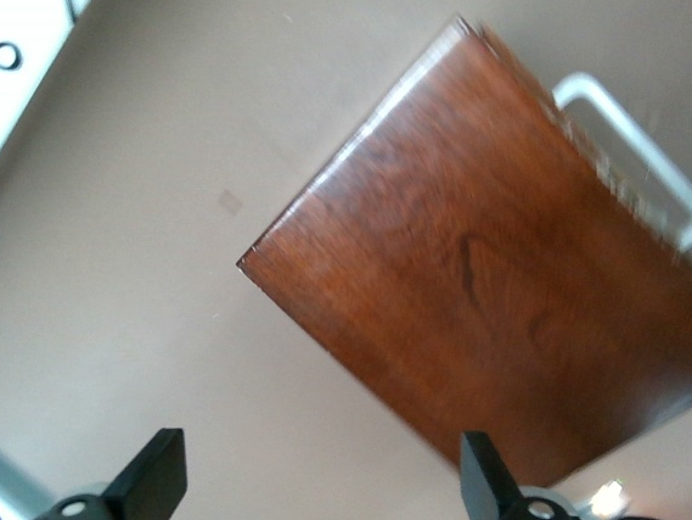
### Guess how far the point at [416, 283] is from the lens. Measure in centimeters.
Depth: 37.9 cm.

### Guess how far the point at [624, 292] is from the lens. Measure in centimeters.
Depth: 35.4 cm.

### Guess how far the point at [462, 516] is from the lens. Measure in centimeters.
Depth: 69.8 cm.

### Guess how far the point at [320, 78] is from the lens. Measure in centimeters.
Depth: 55.1 cm.

